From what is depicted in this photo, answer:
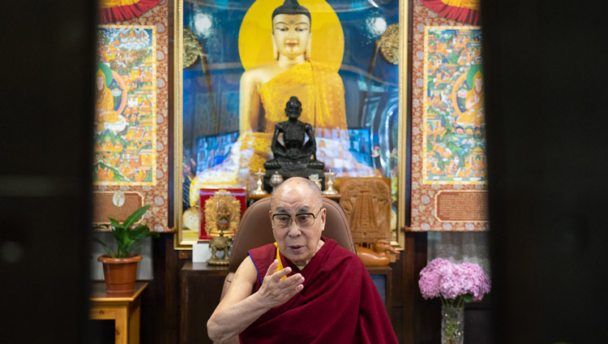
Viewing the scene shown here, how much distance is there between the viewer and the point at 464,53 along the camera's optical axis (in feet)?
14.3

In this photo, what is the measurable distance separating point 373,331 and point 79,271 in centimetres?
221

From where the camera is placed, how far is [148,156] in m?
4.24

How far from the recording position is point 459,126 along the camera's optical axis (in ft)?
14.4

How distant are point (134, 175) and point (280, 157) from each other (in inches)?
49.6

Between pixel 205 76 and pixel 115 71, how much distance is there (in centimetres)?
75

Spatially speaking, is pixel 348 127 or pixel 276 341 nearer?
pixel 276 341

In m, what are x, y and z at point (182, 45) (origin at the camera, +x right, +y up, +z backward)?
(-1.03, 1.08, -4.25)

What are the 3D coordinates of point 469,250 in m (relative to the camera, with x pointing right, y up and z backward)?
(1.47, -0.69, -4.44)

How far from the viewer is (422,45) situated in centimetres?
433

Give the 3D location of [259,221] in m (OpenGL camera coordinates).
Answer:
(-0.24, -0.26, -2.68)

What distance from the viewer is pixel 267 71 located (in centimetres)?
437

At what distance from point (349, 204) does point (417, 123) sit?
970 mm

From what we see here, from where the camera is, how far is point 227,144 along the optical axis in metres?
4.32

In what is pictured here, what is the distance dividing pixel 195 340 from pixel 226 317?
1.51 m

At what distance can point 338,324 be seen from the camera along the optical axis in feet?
7.31

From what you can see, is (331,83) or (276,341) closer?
(276,341)

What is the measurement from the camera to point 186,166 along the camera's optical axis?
4285 millimetres

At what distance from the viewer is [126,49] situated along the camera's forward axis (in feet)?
13.8

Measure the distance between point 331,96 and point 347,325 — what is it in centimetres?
252
